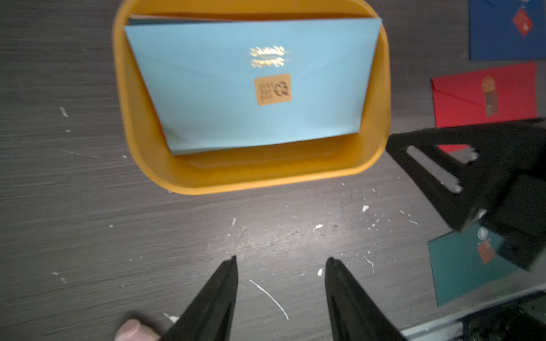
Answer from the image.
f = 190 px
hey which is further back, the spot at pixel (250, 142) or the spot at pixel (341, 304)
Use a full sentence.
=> Comparing how far the spot at pixel (250, 142) and the spot at pixel (341, 304) are from the camera, the farther is the spot at pixel (250, 142).
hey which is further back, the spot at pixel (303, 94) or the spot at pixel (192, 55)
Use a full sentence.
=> Comparing how far the spot at pixel (303, 94) and the spot at pixel (192, 55) are from the camera, the farther is the spot at pixel (303, 94).
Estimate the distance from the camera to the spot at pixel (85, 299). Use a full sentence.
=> The spot at pixel (85, 299) appears at a camera distance of 8.2 inches.
